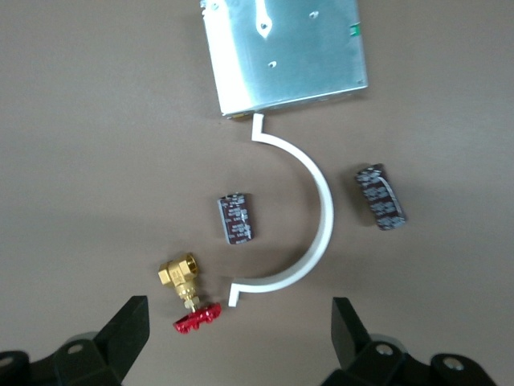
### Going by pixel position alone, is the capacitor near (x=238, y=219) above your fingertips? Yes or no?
yes

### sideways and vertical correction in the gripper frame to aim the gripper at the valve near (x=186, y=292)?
6.5 cm to the left and 5.1 cm down

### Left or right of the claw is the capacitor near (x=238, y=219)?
left

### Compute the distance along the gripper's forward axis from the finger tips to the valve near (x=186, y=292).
approx. 15.3 cm

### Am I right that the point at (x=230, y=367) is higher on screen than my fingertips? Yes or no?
no

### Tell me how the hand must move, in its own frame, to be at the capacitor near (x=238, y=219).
1.1 cm to the left, 2.7 cm up and 14.6 cm forward

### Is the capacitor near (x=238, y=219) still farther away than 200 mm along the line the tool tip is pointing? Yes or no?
no

